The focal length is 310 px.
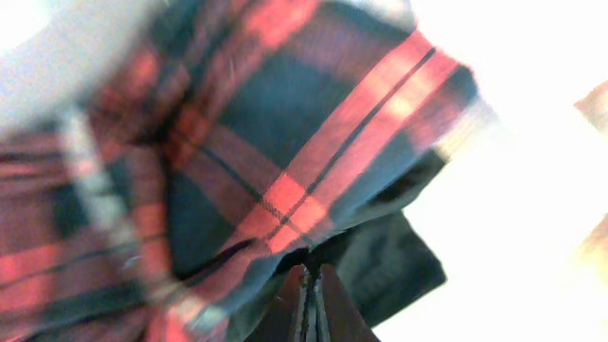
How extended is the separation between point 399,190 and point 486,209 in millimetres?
123

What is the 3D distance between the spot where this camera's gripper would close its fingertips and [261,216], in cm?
8.5

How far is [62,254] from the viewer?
192 millimetres

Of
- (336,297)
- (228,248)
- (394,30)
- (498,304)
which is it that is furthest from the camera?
(498,304)

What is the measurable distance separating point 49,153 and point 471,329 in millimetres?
345

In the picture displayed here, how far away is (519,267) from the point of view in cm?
27.0

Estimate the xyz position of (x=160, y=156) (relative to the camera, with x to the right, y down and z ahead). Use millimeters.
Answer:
(-97, -10, 203)

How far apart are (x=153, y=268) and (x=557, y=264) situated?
0.332 meters

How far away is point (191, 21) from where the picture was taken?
19.4 cm

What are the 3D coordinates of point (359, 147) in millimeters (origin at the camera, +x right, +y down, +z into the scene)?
(27, -12, 157)

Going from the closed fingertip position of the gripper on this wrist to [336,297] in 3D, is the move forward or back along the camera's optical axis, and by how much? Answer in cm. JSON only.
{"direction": "back", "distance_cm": 2.2}

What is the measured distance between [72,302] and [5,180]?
0.086 m

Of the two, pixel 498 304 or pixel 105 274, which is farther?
pixel 498 304

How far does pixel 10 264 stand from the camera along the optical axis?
0.186 m

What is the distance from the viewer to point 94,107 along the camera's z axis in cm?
19.8

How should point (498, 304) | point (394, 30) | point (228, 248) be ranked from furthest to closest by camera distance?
point (498, 304), point (228, 248), point (394, 30)

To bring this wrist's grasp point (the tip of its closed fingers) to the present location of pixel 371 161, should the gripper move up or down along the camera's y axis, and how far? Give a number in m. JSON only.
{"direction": "up", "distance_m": 0.039}

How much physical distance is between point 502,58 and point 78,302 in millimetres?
363

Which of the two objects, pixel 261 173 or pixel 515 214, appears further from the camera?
pixel 515 214

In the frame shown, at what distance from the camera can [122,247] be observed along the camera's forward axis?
0.628ft

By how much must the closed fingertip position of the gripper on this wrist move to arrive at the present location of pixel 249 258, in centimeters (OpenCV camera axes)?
(-3.1, 1.6, 8.0)

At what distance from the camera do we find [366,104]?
0.158 meters

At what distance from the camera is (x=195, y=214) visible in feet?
0.636

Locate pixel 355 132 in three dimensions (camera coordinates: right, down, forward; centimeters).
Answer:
(2.5, -2.0, 15.9)

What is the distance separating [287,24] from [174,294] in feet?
0.566

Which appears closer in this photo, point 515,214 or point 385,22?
point 385,22

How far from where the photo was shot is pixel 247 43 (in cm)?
18.4
